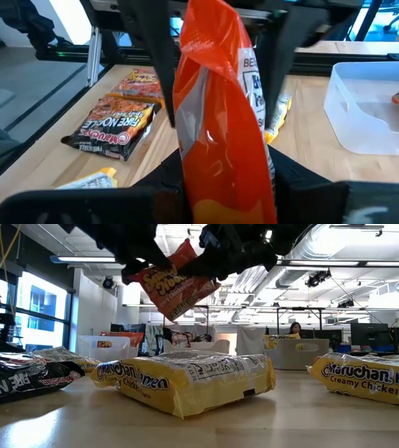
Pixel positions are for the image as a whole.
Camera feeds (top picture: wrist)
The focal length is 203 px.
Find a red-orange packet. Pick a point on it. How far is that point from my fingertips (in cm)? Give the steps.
Where the fingertips would meet: at (223, 146), depth ≈ 10.9 cm
Red-orange packet: at (226, 186), depth ≈ 6.1 cm
Forward = object depth - fingertip depth = 6.1 - 10.9 = -4.8 cm
Right of the fingertips ≈ -0.4 cm
Down from the fingertips ≈ 0.4 cm
Straight-line distance = sqrt(forward^2 + right^2 + down^2) = sqrt((-4.8)^2 + (-0.4)^2 + 0.4^2) = 4.8 cm
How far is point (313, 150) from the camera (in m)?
0.32
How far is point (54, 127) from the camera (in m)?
0.41
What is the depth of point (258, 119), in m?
0.06
